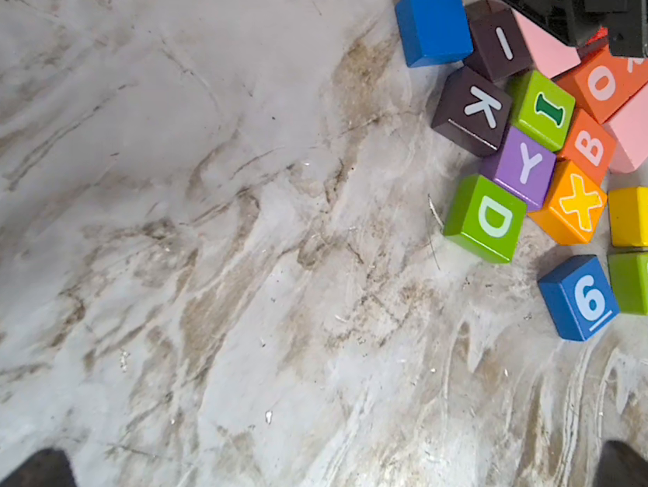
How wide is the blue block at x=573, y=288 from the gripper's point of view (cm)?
3.2

